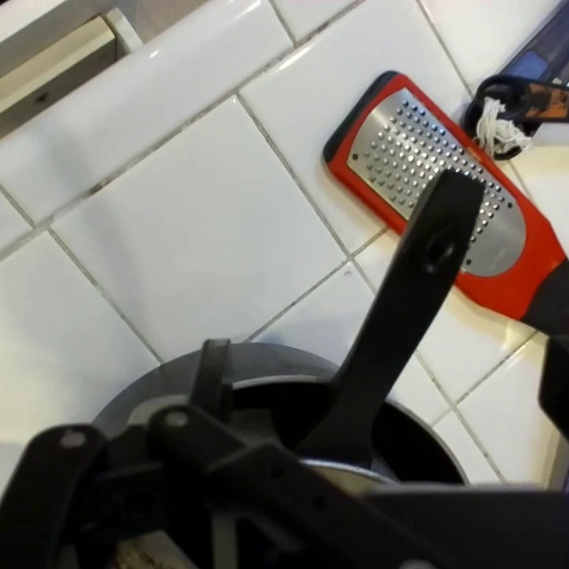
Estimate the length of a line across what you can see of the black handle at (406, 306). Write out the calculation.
True size ≈ 11.0 cm
Opposite edges: (331, 459), (470, 178)
Size in pixels = √((470 − 331)² + (459 − 178)²) = 313 px
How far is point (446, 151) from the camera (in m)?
0.313
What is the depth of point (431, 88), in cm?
31.6
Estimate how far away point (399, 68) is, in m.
0.309
